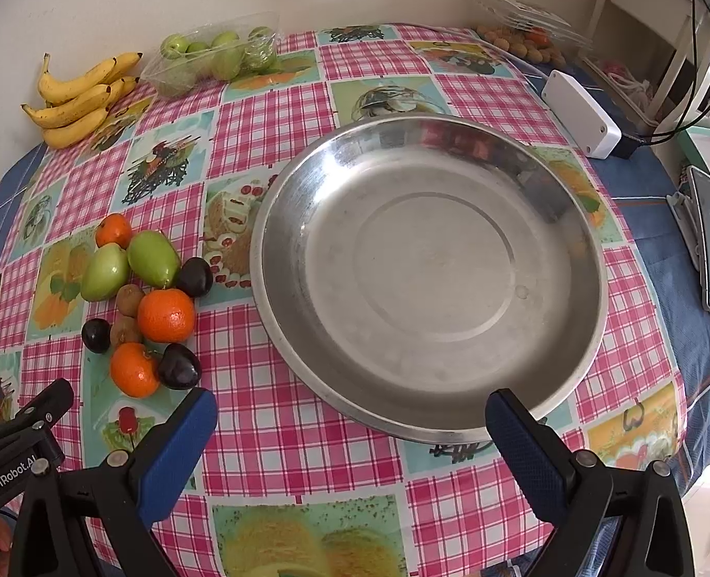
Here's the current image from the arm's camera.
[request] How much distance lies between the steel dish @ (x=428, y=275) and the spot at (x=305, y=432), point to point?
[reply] 12.6 centimeters.
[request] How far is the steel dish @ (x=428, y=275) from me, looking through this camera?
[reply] 20.7 centimeters.
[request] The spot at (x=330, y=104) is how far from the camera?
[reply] 28.4 centimeters.
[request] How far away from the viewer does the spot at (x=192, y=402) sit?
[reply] 8.9 centimeters.
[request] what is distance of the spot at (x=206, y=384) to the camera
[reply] 18.3 centimeters.
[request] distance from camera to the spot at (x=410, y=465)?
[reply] 15.9 centimeters.
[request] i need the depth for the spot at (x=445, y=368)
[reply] 18.1 centimeters.
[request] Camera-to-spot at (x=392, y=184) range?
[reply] 23.7 centimeters.
